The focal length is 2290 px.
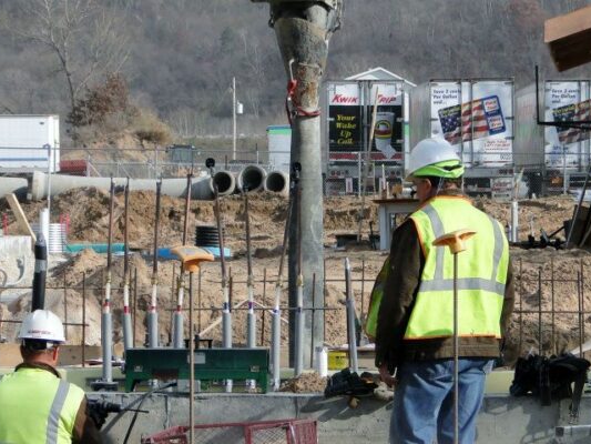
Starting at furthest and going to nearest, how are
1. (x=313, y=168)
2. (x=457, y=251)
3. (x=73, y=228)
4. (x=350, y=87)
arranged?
(x=350, y=87) > (x=73, y=228) > (x=313, y=168) > (x=457, y=251)

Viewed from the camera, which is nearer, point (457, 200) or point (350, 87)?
point (457, 200)

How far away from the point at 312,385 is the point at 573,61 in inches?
768

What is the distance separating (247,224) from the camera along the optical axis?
58.9ft

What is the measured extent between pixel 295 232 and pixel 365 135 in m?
44.8

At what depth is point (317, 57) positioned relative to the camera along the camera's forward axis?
56.1 feet

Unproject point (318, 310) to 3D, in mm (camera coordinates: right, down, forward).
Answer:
(172, 652, 16913)

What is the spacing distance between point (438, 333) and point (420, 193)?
0.76m

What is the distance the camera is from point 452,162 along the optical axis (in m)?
10.6

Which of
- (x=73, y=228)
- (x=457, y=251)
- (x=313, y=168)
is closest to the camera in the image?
(x=457, y=251)

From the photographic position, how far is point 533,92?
61.6m

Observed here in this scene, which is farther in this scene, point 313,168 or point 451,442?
point 313,168

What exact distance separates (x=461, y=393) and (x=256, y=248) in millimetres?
29433

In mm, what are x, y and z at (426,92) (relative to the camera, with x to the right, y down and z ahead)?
(3499, -3454, 61125)

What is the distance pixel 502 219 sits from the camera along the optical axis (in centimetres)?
4730

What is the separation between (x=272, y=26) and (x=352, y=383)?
5.25 meters

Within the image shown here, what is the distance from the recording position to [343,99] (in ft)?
198

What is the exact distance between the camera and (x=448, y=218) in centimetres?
1033

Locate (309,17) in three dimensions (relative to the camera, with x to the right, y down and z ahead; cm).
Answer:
(11, -151, 1690)

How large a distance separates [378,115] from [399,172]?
67.8 inches

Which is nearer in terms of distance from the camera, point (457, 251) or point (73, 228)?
point (457, 251)

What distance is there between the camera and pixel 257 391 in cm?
1339

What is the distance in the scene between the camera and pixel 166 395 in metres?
13.1
